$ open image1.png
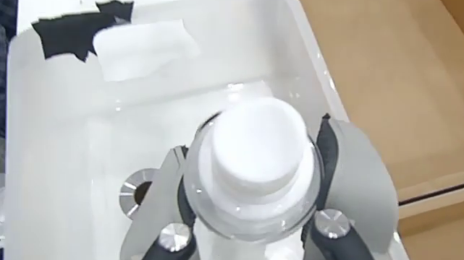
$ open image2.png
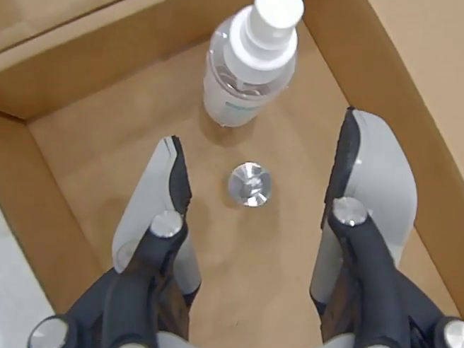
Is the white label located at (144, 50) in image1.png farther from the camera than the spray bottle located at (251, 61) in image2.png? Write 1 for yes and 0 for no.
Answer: 1
